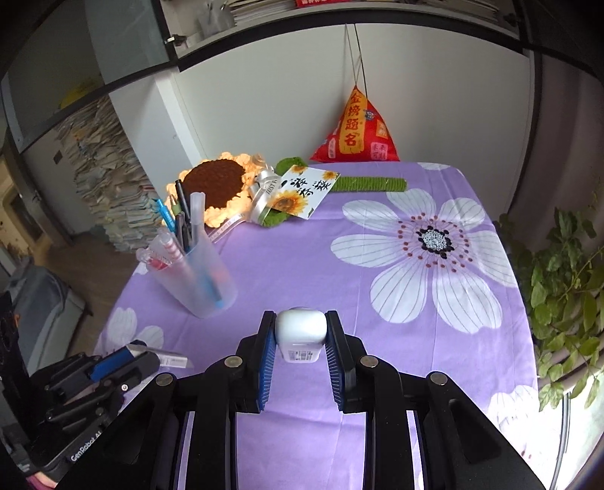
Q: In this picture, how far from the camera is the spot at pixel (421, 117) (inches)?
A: Its depth is about 18.6 inches.
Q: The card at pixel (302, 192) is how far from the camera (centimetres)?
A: Approximately 33.7 centimetres.
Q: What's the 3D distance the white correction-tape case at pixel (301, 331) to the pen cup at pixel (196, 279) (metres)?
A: My estimate is 0.149 metres.
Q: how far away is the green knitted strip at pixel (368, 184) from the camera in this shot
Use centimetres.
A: It's about 34.0 centimetres away.
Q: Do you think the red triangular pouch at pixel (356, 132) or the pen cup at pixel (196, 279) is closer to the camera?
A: Going with the pen cup.
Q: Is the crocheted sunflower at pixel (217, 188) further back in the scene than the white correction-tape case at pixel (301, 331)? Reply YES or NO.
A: YES
